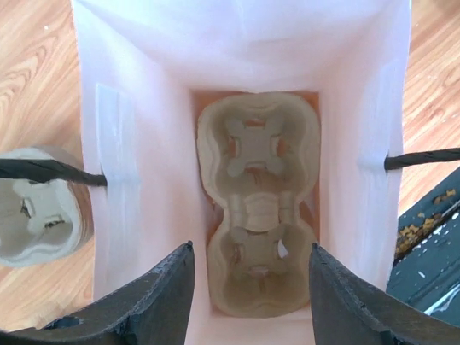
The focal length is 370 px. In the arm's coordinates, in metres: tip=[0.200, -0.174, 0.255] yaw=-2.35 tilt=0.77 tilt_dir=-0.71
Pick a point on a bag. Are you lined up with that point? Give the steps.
Bag: pixel (141, 108)
Spot straight below the gripper: (266, 202)
Offset right in the picture ≈ -0.058 m
Offset up in the picture ≈ 0.061 m
Picture right, in the arm's axes = (cos(yaw), sin(yaw)) = (cos(-2.35), sin(-2.35)) = (-0.703, -0.711)
Picture up, in the arm's axes = (-sin(yaw), cos(yaw)) = (0.711, -0.703)
Move = offset right × picture right + offset up × picture up = -0.058 × (-0.703, -0.711) + 0.061 × (0.711, -0.703) = (0.084, -0.002) m
Target = tip + move = (0.200, -0.174) + (0.084, -0.002) = (0.284, -0.176) m
Length of the move = √(0.084² + (-0.002)²) = 0.084 m
Lined up (within 0.02 m)? 0.084 ≥ 0.02, so no
